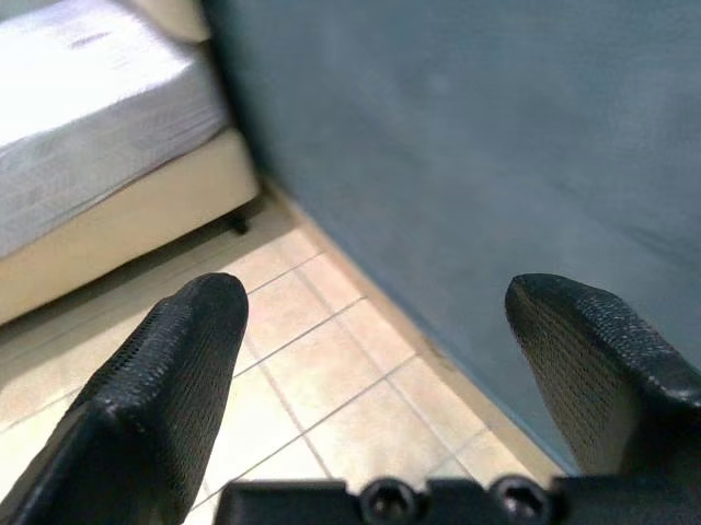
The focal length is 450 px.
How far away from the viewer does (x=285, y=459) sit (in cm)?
77.9

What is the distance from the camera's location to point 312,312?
3.153 ft

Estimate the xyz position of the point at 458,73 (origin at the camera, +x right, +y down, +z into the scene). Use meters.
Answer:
(0.101, -0.169, 0.408)

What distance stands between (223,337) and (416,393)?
787mm

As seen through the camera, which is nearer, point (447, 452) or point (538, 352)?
point (538, 352)

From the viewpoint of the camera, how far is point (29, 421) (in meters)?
0.890

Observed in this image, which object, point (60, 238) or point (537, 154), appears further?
point (60, 238)

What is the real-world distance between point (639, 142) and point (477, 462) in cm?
60.3

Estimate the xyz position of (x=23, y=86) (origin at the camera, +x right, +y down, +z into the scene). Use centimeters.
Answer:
(-67.6, -35.3, 92.3)

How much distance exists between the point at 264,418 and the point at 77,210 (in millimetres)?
571

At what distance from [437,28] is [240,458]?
0.742m

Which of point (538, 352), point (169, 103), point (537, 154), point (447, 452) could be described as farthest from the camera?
point (169, 103)

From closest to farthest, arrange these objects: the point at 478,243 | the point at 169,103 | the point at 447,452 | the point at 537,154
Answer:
the point at 537,154 < the point at 478,243 < the point at 447,452 < the point at 169,103

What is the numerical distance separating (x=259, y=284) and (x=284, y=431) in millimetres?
352

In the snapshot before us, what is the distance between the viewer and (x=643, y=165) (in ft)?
0.987

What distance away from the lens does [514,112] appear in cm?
37.3

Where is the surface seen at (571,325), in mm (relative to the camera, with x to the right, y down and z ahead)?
(37, 11, 74)

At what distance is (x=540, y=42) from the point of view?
0.322 metres

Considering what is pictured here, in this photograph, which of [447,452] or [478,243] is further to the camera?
[447,452]

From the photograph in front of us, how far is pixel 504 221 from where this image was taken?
1.482 feet

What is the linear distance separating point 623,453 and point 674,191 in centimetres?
29.6

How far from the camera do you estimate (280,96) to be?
82.8 cm

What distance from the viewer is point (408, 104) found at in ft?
1.634
